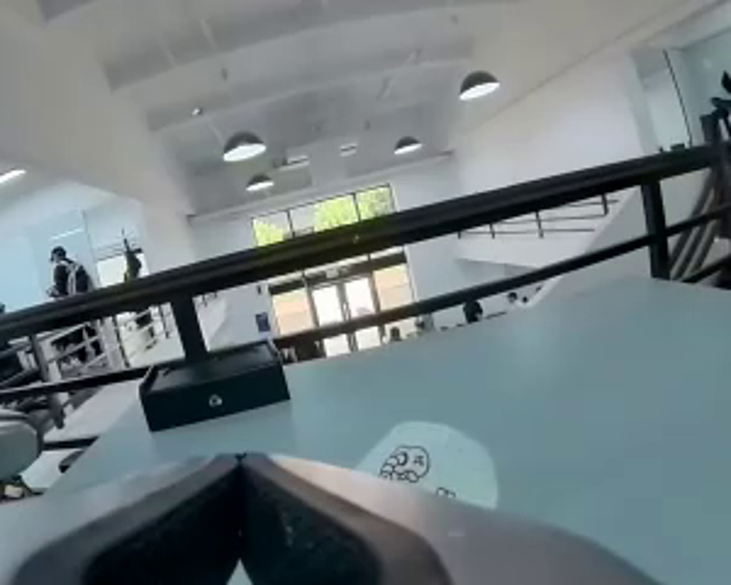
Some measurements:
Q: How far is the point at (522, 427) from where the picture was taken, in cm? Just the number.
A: 43.6
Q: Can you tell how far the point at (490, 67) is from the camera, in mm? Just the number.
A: 5199
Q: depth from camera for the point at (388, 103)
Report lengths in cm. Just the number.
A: 579.3
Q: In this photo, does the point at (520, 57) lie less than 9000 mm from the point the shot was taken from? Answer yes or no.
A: Yes.
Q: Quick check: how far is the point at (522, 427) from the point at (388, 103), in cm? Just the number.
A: 625.2
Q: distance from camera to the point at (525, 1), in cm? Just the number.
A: 408.5
